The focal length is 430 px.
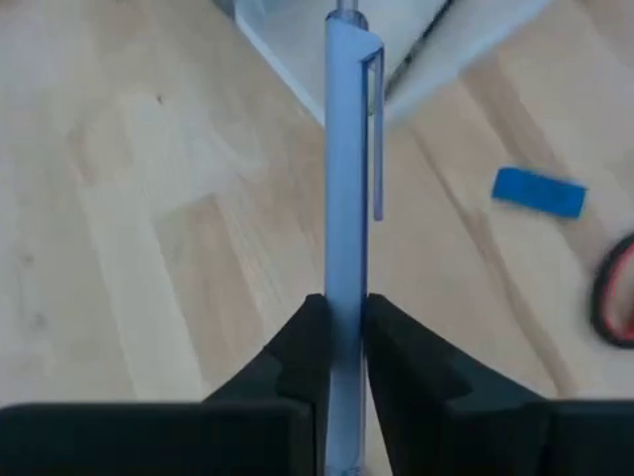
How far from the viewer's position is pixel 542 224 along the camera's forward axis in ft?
0.841

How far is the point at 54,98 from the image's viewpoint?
0.340m

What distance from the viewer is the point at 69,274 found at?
29.7 cm

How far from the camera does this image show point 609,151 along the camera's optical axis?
0.261 meters

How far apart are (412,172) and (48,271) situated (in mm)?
263

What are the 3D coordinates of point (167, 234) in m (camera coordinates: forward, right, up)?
(0.293, -0.103, 0.002)

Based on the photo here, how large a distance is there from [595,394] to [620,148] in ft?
0.478

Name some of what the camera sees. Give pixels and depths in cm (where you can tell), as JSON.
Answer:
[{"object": "blue pen", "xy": [341, 172], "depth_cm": 9.9}, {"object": "clip", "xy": [377, 132]}]

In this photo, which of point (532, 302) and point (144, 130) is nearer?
point (532, 302)

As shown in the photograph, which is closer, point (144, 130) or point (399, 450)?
point (399, 450)

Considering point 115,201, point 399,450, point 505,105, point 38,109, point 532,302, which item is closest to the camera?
point 399,450

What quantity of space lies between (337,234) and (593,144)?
239 mm

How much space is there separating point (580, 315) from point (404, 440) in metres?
0.212

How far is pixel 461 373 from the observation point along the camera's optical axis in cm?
6.6

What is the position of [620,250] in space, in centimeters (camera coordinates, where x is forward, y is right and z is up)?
(23.8, 16.8, -0.7)

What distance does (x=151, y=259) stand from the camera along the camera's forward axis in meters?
0.290

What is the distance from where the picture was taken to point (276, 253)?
0.278 metres

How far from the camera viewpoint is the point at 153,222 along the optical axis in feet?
0.975
